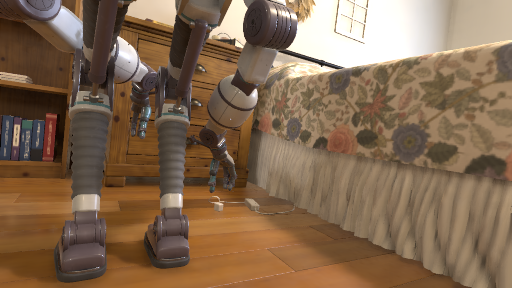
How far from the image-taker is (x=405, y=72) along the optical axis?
97.6cm

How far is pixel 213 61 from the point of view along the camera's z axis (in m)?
1.53

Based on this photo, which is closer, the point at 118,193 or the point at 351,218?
the point at 351,218

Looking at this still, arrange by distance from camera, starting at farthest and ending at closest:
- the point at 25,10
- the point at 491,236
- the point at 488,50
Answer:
the point at 488,50, the point at 491,236, the point at 25,10

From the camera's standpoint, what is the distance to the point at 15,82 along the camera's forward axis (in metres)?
1.27

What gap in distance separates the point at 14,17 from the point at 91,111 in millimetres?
250

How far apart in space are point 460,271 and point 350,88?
729 mm

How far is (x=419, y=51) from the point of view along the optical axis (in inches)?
127.17

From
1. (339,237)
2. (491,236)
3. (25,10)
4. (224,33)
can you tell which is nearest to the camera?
(25,10)

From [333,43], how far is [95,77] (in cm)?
233.9

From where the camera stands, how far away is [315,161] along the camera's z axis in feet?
4.20

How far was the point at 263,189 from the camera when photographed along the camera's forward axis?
1.71 meters

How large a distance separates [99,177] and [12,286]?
0.813 feet

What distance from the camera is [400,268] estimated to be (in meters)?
0.82

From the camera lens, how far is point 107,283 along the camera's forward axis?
22.72 inches

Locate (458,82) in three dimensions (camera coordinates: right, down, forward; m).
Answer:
(0.595, -0.181, 0.830)

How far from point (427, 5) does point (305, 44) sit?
74.06 inches

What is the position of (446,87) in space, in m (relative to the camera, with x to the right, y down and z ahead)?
(0.577, -0.171, 0.855)

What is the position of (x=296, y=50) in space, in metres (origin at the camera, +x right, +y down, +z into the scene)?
(0.340, -0.785, 2.372)

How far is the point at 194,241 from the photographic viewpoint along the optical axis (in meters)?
0.83

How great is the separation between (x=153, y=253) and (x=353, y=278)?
19.88 inches

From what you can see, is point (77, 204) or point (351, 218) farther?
point (351, 218)

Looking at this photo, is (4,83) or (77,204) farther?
(4,83)
